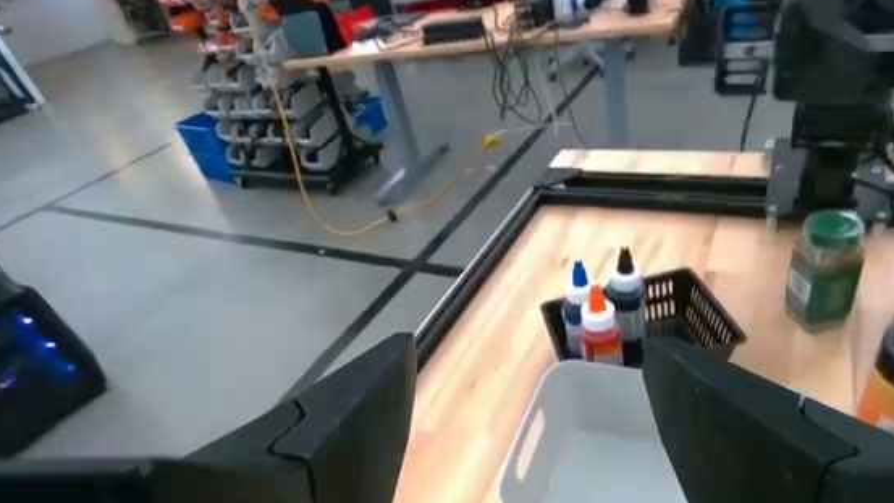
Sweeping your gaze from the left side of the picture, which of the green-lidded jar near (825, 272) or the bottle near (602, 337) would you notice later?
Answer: the green-lidded jar
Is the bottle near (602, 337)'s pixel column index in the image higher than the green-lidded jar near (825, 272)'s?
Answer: no
